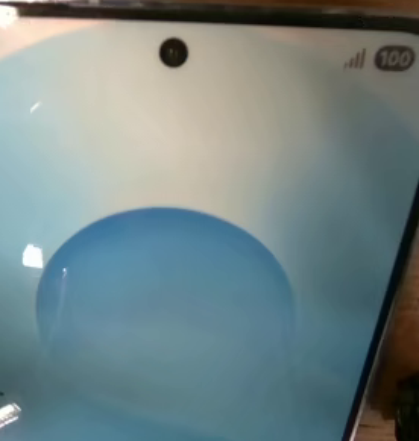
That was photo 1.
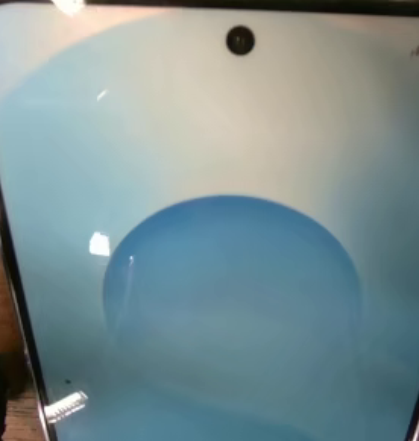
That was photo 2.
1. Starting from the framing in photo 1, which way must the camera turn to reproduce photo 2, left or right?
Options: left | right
left
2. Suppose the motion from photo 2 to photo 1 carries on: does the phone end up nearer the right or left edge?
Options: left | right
left
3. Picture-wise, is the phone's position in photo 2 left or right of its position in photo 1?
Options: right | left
right
